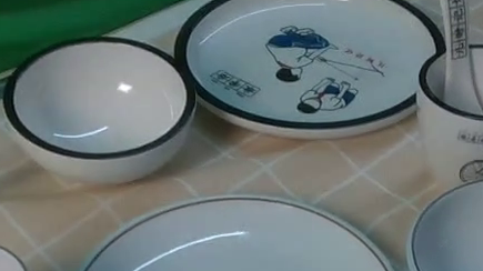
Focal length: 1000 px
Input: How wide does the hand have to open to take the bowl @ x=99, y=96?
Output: 11.0 cm, roughly.
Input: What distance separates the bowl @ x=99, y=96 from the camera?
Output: 63.5 cm from the camera.
